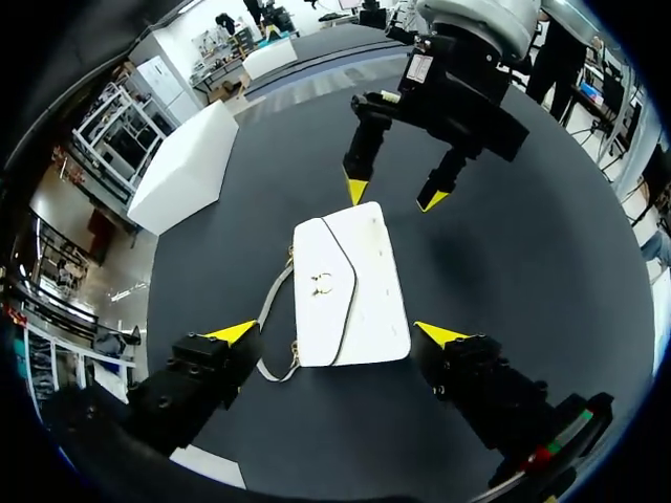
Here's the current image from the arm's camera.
Looking at this photo, would you say the surface at (368,173) is nearer to the camera than the surface at (417,318)? (yes/no) -> Yes
Camera distance of the surface at (364,331)? I need it in centimeters. Use a full sentence. -> The camera depth at the surface at (364,331) is 22.6cm.
Which object has the greater depth, the bag near (348,294) or the surface at (446,250)? Use a full sentence. -> In this photo, of the bag near (348,294) and the surface at (446,250), the more distant one is the surface at (446,250).
From the camera's point of view, which is nearer: the surface at (206,217) or the surface at (280,414)? Use a full sentence. -> Out of the surface at (206,217) and the surface at (280,414), closest to the camera is the surface at (280,414).
